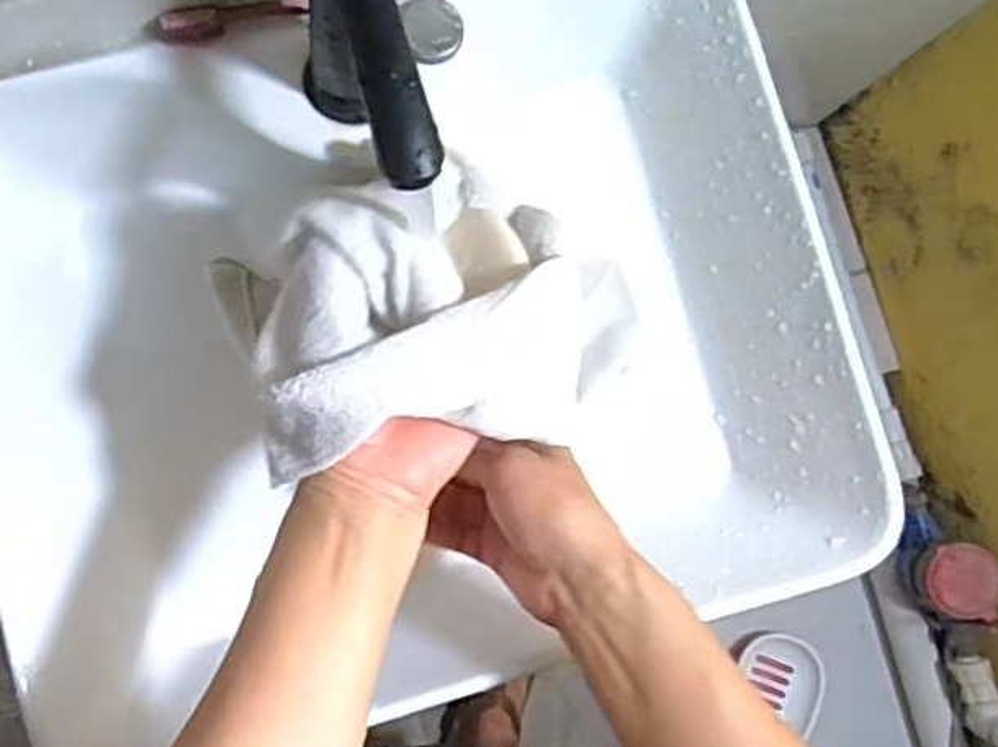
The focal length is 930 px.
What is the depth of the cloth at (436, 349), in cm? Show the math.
Opposite edges: (253, 381), (620, 272)
Real span ≈ 17.8 cm
Span in the image = √((620 − 253)² + (381 − 272)²) = 383 px
Depth = focal length × real span ÷ span in the image = 930 × 17.8 ÷ 383 = 43.2 cm
